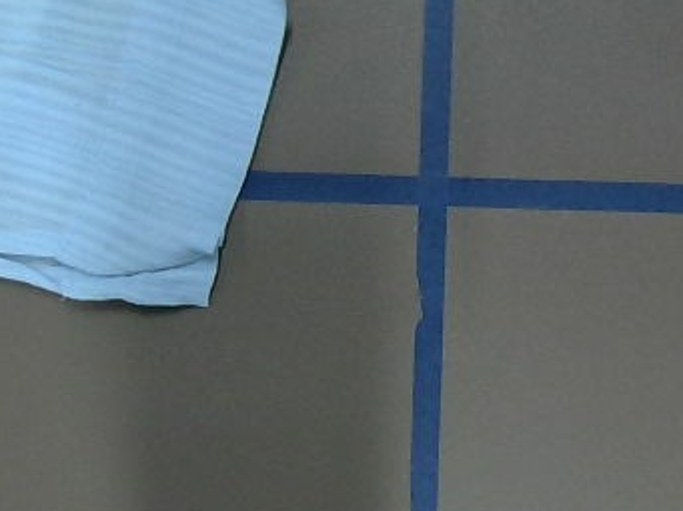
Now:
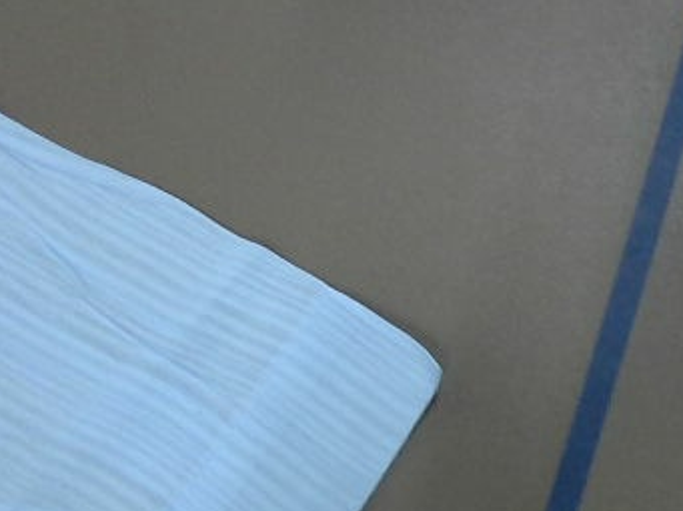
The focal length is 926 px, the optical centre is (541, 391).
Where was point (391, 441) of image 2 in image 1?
[260, 82]
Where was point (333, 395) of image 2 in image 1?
[194, 54]
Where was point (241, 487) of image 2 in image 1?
[138, 162]
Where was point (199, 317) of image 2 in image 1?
[44, 13]
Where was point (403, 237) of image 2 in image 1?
out of view
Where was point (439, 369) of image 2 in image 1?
out of view
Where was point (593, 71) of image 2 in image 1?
out of view
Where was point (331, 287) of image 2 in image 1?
out of view
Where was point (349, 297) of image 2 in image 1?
out of view
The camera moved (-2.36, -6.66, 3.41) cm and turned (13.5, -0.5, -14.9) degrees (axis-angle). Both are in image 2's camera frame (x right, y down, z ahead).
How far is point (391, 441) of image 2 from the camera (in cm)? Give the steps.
Match in image 1: (260, 82)
Lens distortion: small
Without the rotation = (260, 82) rotated by (-13.5, 0.5, 14.9) degrees = (340, 253)
Disparity in y = 253 - 441 = -188 px
Pixels from centre = 253 - 391 = -138 px
Depth = (focal length * move down - pixels from centre * move ahead) / disparity = (926 * (-6.66) - (-138) * 3.41) / (-188) = (-6167.16 - (-470.58)) / (-188) = -5696.58 / (-188) = 30.3 cm
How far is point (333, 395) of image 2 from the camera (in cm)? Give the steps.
Match in image 1: (194, 54)
Lens distortion: small
Without the rotation = (194, 54) rotated by (-13.5, 0.5, 14.9) degrees = (289, 214)
Disparity in y = 214 - 395 = -181 px
Pixels from centre = 214 - 391 = -177 px
Depth = (focal length * move down - pixels from centre * move ahead) / disparity = (926 * (-6.66) - (-177) * 3.41) / (-181) = (-6167.16 - (-603.57)) / (-181) = -5563.59 / (-181) = 30.7 cm
